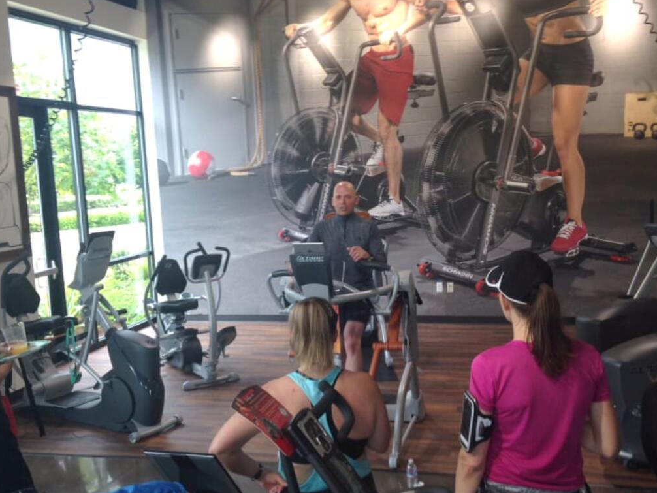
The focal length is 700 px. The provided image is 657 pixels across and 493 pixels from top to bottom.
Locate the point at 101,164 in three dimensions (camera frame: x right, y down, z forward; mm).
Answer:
(-2332, -845, 7266)

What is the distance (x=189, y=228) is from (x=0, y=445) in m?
5.50

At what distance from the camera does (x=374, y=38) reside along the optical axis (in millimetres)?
7414

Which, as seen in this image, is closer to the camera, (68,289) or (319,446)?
(319,446)

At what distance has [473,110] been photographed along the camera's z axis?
7.17 m

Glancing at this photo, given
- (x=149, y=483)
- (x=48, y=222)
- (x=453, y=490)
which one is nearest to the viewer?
(x=149, y=483)

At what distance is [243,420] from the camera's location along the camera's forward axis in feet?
6.50

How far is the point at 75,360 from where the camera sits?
5279 millimetres

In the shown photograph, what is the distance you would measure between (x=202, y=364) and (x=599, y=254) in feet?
13.1

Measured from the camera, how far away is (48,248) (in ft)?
21.3

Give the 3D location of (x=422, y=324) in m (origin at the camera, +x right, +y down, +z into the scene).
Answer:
(0.98, 0.82, 7.31)

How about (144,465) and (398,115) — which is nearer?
(144,465)

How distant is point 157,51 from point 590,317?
224 inches

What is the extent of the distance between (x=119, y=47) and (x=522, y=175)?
448 cm

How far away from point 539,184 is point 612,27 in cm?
164

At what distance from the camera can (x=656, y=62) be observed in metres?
6.71

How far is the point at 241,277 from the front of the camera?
796 centimetres

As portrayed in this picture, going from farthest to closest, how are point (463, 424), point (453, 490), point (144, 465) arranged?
point (144, 465), point (453, 490), point (463, 424)

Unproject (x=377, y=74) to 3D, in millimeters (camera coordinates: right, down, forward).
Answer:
(515, -1814, 7436)

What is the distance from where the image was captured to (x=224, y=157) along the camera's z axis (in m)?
7.94

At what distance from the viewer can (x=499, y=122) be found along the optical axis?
7062mm

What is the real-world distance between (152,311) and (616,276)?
477cm

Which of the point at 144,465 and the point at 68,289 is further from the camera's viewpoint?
the point at 68,289
